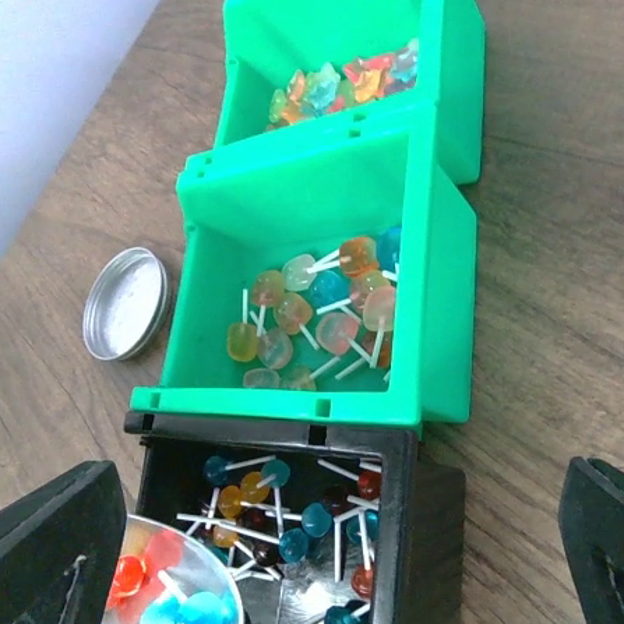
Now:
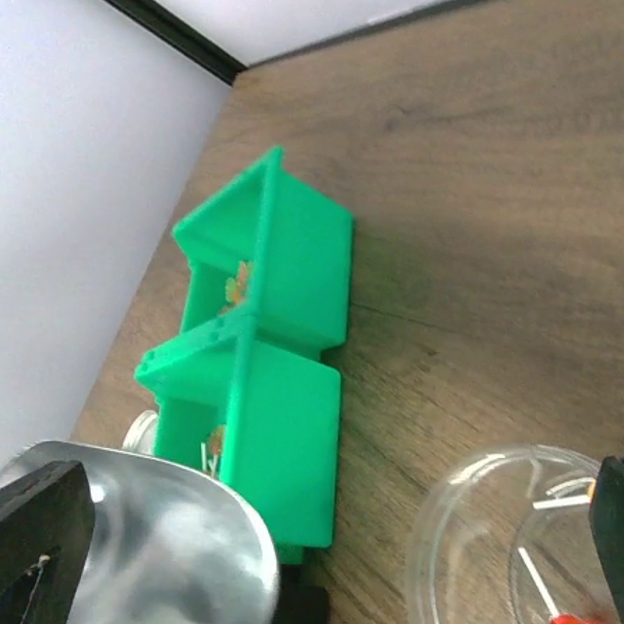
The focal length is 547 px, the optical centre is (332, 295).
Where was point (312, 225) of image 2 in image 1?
[462, 17]
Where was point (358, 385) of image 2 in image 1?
[501, 234]
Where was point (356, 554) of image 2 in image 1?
[508, 433]
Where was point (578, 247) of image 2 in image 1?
out of view
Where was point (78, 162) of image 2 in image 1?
out of view
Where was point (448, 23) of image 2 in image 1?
out of view
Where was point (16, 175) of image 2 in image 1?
out of view
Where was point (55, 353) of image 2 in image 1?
out of view
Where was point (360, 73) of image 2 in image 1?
out of view
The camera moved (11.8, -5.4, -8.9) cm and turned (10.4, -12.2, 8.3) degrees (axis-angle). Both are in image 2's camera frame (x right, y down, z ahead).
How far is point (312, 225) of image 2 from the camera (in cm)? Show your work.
Match in image 1: (462, 17)
Lens distortion: small
Without the rotation = (462, 17) rotated by (-10.4, 12.2, -8.3) degrees = (542, 95)
Shift in x = 542 - 312 = 230 px
Pixels from centre = 542 - 332 = 210 px
Depth = (focal length × move right - pixels from centre × move ahead) / shift = (547 × 11.8 - 210 × (-8.9)) / 230 = (6454.6 - (-1869)) / 230 = 8323.6 / 230 = 36.2 cm
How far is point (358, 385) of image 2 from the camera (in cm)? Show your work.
Match in image 1: (501, 234)
Lens distortion: small
Without the rotation = (501, 234) rotated by (-10.4, 12.2, -8.3) degrees = (633, 298)
Shift in x = 633 - 358 = 275 px
Pixels from centre = 633 - 332 = 301 px
Depth = (focal length × move right - pixels from centre × move ahead) / shift = (547 × 11.8 - 301 × (-8.9)) / 275 = (6454.6 - (-2678.9)) / 275 = 9133.5 / 275 = 33.2 cm
